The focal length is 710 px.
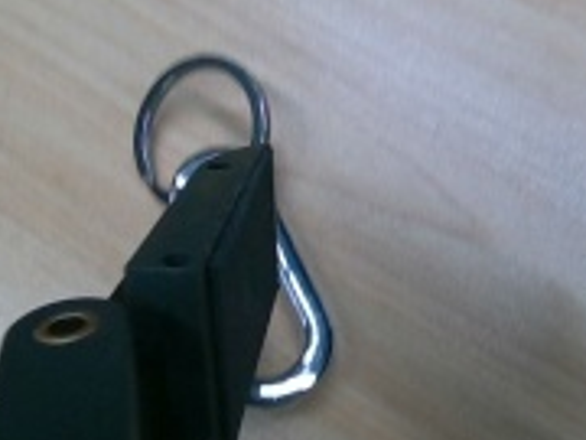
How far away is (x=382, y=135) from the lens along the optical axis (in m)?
0.135

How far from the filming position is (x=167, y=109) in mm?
147

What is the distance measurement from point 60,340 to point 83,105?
0.092 metres

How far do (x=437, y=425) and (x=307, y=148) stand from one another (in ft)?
0.184

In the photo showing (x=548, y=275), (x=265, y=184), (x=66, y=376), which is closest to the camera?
(x=66, y=376)

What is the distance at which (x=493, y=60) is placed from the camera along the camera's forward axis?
13.6 cm

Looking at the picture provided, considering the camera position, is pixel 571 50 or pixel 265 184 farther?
pixel 571 50

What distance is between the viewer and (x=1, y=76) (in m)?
0.158

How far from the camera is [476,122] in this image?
0.132 m

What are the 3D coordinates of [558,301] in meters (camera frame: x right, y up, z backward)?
(0.046, -0.014, -0.118)

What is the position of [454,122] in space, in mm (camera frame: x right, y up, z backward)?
(31, 19, -133)

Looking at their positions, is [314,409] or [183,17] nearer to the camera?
[314,409]

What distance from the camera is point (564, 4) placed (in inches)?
5.38

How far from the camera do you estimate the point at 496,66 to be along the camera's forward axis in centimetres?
13.5

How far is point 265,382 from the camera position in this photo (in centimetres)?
12.2

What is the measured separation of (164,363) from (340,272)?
0.058 m

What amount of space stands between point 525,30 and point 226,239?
8.9 cm

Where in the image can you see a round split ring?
[141, 132]
